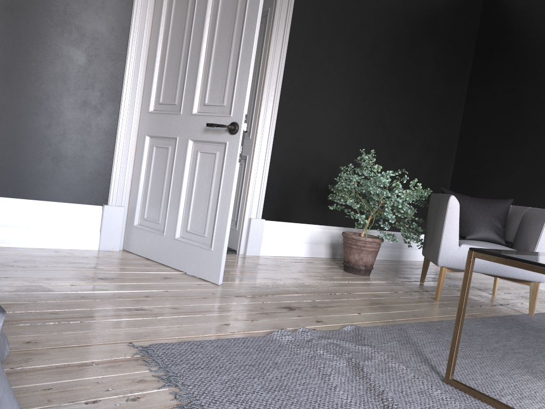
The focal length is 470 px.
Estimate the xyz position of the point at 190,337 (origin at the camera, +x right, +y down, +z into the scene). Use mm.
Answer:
(-348, 525, 1999)

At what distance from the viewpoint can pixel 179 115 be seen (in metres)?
3.27

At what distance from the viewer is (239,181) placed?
4.46 m

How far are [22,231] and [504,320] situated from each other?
10.9 ft

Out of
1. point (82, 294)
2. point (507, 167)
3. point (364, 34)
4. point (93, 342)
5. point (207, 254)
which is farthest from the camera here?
point (507, 167)

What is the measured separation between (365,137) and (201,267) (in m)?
2.65

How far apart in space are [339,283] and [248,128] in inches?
66.4

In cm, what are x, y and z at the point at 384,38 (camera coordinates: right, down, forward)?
(117, -183, 491)

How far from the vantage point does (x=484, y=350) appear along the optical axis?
8.02 feet

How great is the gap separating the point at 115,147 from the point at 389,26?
3154 millimetres

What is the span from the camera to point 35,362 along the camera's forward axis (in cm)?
156

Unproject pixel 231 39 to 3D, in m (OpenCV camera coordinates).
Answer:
(-0.26, -1.11, 3.02)

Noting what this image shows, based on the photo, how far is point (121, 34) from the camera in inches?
134

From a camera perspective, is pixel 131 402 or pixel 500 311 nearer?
pixel 131 402

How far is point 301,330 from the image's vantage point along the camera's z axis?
2.24m

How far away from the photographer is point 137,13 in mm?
3416

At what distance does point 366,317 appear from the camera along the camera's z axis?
2756 mm

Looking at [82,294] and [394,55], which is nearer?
[82,294]

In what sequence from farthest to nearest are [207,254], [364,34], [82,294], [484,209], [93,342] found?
[364,34] > [484,209] > [207,254] > [82,294] > [93,342]

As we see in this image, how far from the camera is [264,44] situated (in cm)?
421

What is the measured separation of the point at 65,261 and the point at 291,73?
254 centimetres

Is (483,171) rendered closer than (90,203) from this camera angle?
No

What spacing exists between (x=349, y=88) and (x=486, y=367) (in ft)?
10.6
